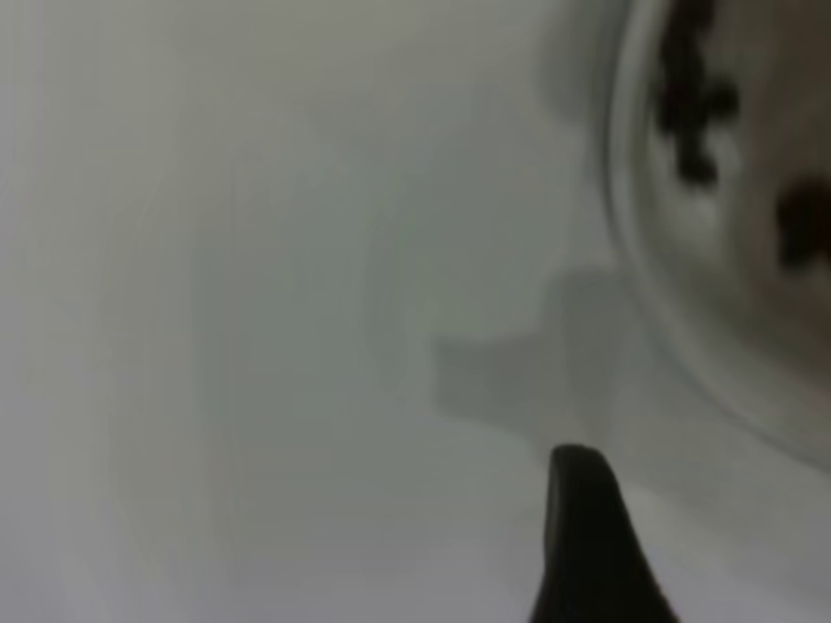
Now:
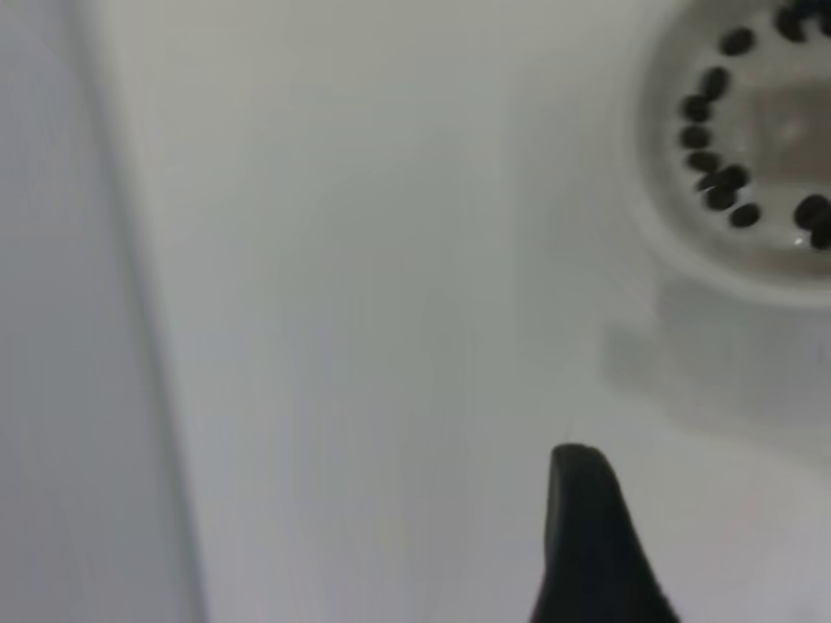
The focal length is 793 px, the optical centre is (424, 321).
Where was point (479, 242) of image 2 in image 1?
out of view
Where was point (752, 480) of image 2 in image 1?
out of view
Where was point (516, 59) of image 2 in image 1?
out of view
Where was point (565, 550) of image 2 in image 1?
on the gripper
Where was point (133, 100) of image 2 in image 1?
out of view
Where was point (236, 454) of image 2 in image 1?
out of view
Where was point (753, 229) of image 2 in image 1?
out of view
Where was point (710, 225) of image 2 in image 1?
out of view
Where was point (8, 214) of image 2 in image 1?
out of view
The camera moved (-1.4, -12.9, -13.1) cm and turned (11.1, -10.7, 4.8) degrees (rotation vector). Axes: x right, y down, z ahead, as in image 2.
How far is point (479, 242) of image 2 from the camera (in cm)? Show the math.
Same point in image 1: out of view, so can't triangulate
Estimated depth ≈ 31.7 cm
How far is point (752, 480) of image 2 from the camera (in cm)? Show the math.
Same point in image 1: out of view, so can't triangulate
Estimated depth ≈ 28.8 cm
